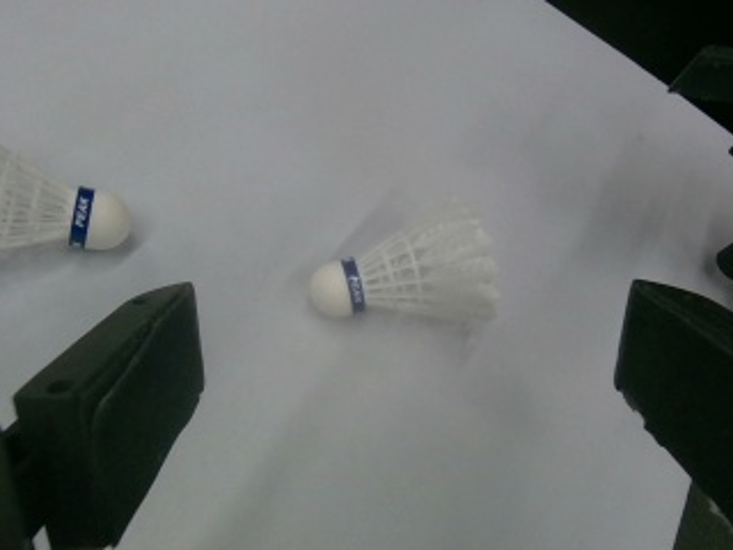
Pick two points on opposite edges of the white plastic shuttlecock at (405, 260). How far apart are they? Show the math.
True size ≈ 6.5 cm
Opposite edges: (342, 260), (491, 260)
Size in pixels = 491 - 342 = 149 px
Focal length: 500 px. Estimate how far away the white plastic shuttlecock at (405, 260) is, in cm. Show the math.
Distance from the camera = focal length × true size / size in pixels = 500 × 6.5 / 149 = 21.8 cm
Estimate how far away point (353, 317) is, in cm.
24.1
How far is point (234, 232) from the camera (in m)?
0.243
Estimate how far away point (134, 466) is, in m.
0.072
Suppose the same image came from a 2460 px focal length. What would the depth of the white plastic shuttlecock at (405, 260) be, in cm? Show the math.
Distance from the camera = focal length × true size / size in pixels = 2460 × 6.5 / 149 = 107.3 cm
